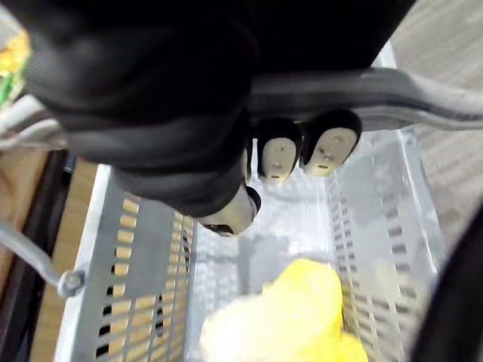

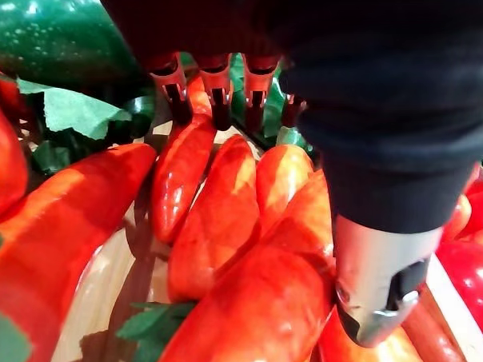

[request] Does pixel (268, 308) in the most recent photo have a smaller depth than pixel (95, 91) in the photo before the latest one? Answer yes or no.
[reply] No.
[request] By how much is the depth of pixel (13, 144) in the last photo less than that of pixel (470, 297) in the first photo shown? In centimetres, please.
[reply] 4.7 cm.
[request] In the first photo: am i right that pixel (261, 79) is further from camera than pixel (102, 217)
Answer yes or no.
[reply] No.
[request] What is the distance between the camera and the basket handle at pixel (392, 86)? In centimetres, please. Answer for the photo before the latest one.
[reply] 7.5 cm.
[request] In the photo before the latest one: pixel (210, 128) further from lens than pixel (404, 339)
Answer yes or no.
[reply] No.
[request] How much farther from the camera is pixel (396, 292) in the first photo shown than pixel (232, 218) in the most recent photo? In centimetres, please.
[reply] 3.8 cm.
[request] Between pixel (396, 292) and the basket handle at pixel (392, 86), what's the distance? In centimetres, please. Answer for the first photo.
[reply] 13.1 cm.
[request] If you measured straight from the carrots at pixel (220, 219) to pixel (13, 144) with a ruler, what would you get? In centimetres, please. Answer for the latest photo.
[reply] 8.4 cm.
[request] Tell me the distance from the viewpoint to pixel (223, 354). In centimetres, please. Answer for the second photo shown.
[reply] 6.1 cm.
